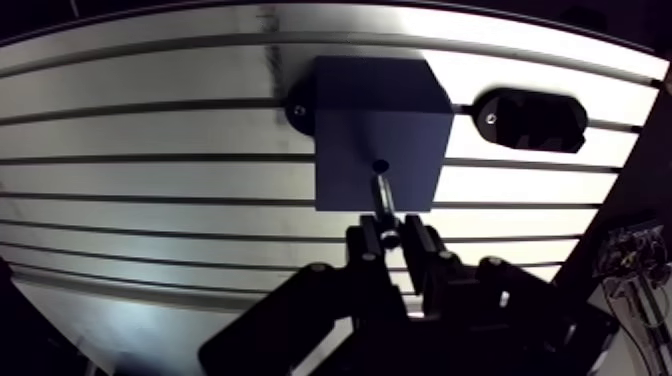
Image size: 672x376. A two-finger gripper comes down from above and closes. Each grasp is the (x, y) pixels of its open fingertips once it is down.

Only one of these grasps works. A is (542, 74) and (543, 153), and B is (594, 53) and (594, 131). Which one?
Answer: A

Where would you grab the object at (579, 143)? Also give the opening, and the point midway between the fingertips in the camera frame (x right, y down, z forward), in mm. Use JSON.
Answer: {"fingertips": [[524, 153], [534, 73]], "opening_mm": 73, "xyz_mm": [157, -57, 255]}

